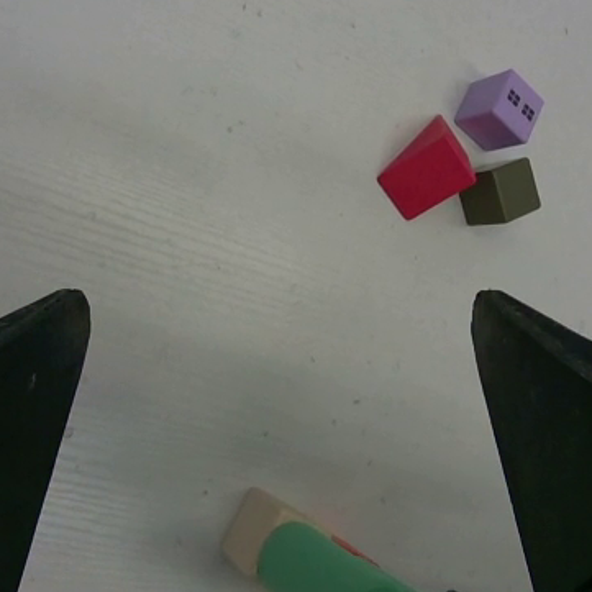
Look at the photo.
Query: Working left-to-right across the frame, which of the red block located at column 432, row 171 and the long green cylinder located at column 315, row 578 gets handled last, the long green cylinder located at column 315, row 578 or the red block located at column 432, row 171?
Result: the red block
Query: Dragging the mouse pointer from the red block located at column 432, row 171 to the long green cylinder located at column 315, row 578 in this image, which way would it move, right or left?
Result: left
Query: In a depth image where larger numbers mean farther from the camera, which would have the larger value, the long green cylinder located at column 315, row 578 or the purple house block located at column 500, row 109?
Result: the purple house block
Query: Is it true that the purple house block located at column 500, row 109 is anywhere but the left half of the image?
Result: yes
